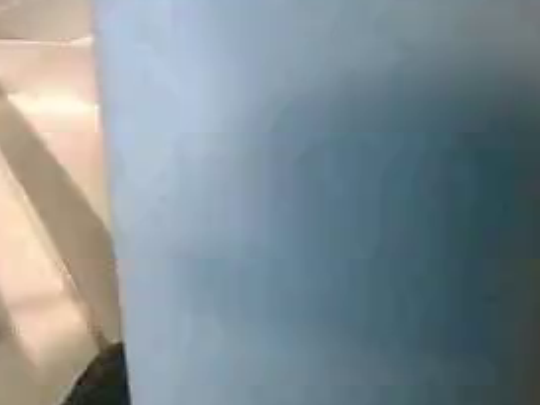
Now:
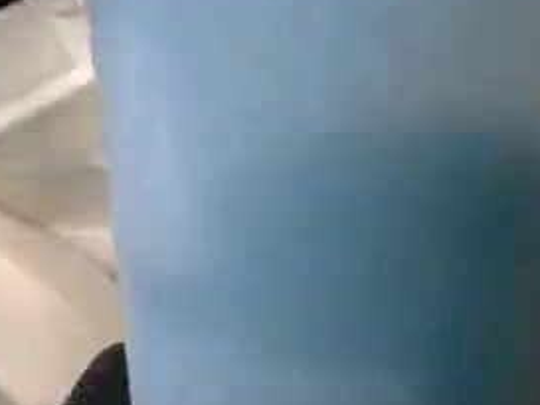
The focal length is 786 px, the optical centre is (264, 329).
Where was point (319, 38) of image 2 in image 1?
out of view
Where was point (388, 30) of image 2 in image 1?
out of view
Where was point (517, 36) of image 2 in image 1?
out of view
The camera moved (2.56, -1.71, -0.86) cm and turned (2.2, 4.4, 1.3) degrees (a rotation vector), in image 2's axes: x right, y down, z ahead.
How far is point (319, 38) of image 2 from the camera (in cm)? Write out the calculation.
Same point in image 1: out of view, so can't triangulate
Depth: about 4.3 cm
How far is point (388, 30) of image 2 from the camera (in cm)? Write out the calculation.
Same point in image 1: out of view, so can't triangulate
Depth: about 4.3 cm
